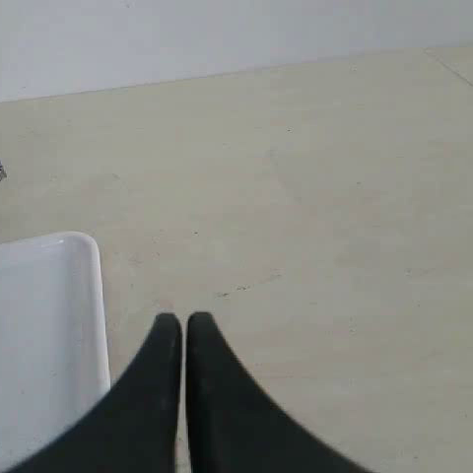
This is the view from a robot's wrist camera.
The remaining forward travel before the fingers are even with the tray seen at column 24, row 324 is 19 cm.
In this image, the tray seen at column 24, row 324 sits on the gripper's left.
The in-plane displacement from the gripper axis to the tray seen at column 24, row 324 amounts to 11 cm to the left and 12 cm down.
